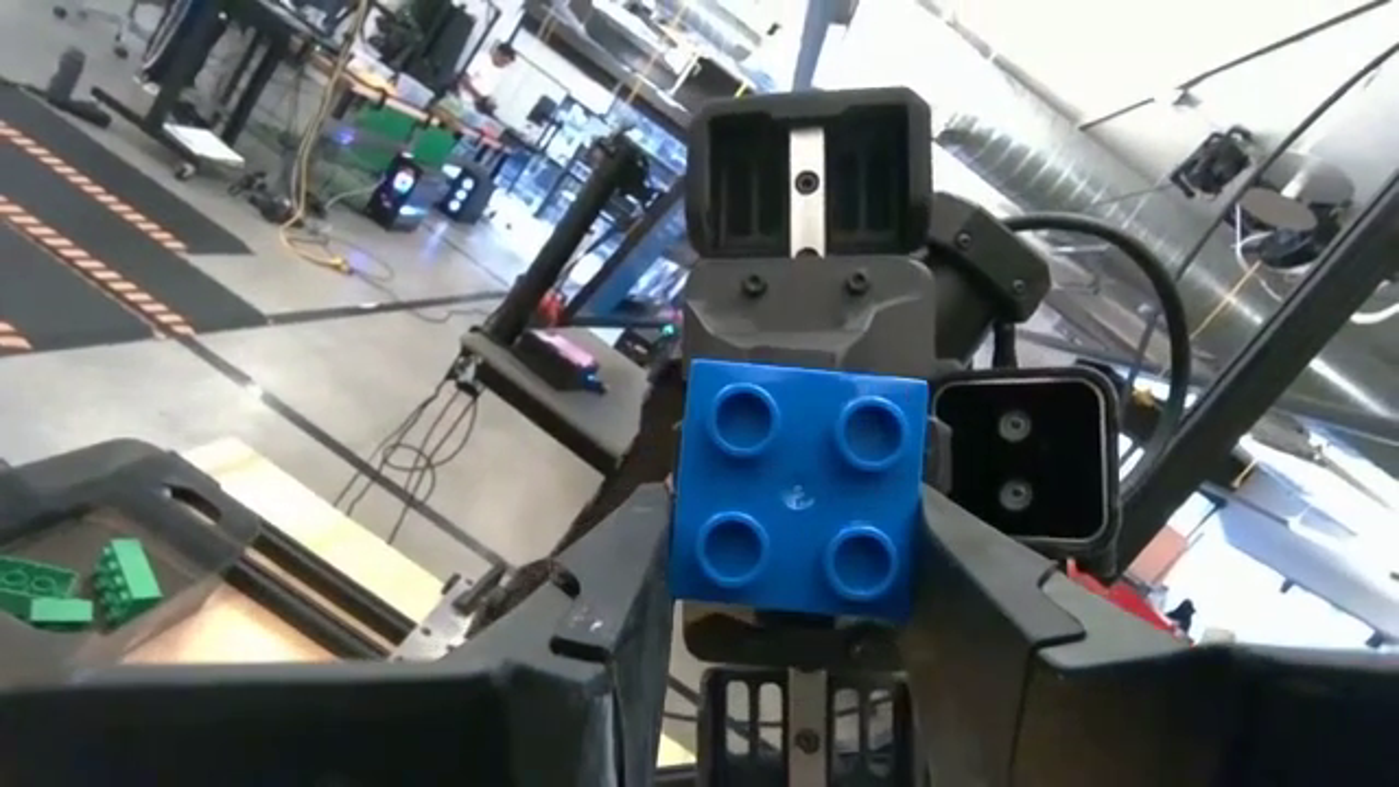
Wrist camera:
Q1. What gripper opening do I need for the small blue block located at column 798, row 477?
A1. 3.2 centimeters.

